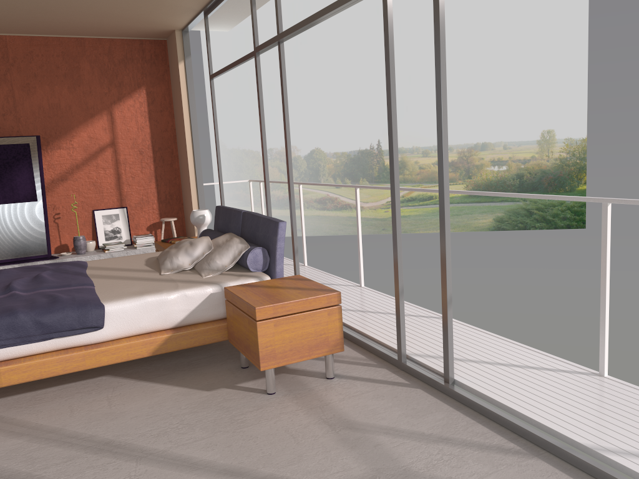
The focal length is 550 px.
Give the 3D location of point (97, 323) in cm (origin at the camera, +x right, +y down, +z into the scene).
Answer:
(-138, 52, 344)

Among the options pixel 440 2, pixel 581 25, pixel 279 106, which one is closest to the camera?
pixel 440 2

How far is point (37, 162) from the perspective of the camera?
701 centimetres

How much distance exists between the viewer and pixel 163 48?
791cm

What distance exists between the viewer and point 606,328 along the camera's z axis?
3073 mm

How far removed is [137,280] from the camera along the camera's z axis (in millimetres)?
4090

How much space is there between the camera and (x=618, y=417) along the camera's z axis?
2.66m

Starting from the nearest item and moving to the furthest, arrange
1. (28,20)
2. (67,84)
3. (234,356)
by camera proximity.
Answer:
1. (234,356)
2. (28,20)
3. (67,84)

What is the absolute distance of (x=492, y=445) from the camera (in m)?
2.63

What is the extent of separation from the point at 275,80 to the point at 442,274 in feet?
73.9

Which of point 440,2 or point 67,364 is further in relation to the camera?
point 67,364

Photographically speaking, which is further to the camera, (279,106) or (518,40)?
(279,106)

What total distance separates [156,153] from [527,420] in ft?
21.8

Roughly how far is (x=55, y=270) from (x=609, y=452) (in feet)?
13.3

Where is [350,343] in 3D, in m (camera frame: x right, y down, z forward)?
(0.23, 0.78, 4.14)

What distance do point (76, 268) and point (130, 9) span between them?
3312mm

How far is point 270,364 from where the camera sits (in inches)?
129

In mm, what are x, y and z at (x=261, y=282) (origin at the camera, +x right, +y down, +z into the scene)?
(-402, 295, 3816)

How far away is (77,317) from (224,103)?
897 inches

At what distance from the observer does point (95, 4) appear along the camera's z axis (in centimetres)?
600

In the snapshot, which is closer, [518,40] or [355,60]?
[518,40]

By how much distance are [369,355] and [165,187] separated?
5262mm

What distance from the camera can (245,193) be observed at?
25.5m
